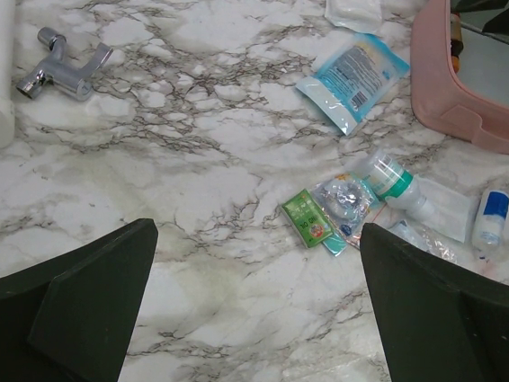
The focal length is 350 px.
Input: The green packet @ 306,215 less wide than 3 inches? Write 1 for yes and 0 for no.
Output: 1
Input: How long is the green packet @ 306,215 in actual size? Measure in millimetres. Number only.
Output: 59
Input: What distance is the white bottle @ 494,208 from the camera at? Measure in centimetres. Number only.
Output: 45.7
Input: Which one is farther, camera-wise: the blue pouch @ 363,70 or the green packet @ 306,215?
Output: blue pouch
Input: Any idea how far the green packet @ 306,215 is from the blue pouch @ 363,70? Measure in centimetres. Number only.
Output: 23.7
